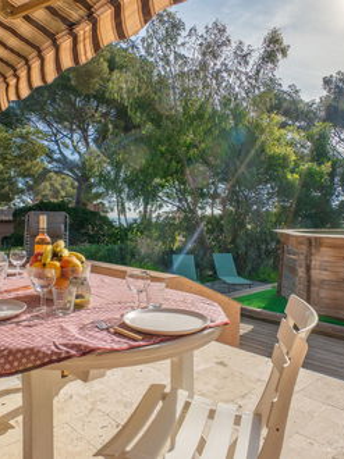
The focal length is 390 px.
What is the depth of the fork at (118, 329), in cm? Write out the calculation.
Edges: (94, 322), (143, 338)
Real size ≈ 17.1 cm
Size in pixels = sqrt((143 - 94)^2 + (338 - 322)^2) = 52 px
Distance = focal length * real size / size in pixels = 390 * 17.1 / 52 = 128.3 cm
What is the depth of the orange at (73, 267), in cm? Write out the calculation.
Edges: (69, 255), (69, 279)
Real size ≈ 9.9 cm
Size in pixels = 279 - 255 = 24 px
Distance = focal length * real size / size in pixels = 390 * 9.9 / 24 = 160.9 cm
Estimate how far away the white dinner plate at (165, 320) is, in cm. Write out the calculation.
Edges: (122, 318), (208, 323)
Real size ≈ 31.1 cm
Size in pixels = sqrt((208 - 122)^2 + (323 - 318)^2) = 86 px
Distance = focal length * real size / size in pixels = 390 * 31.1 / 86 = 141.0 cm
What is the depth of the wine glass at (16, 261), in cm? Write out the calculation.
Edges: (18, 247), (18, 274)
Real size ≈ 15.7 cm
Size in pixels = 274 - 247 = 27 px
Distance = focal length * real size / size in pixels = 390 * 15.7 / 27 = 226.8 cm
